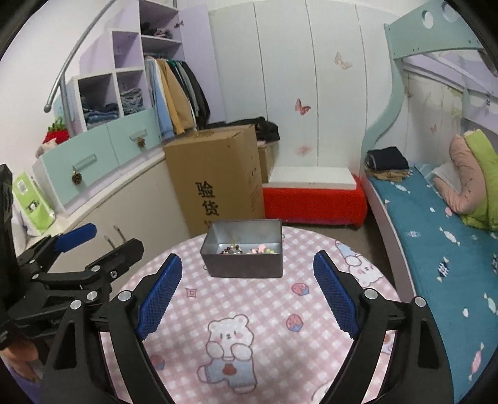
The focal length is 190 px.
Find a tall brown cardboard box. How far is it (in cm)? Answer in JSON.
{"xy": [218, 174], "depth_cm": 96.1}
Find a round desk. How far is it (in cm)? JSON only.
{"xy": [268, 314], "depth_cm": 27.9}
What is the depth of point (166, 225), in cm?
107.9
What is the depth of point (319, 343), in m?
0.22
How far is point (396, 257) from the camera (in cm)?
69.5
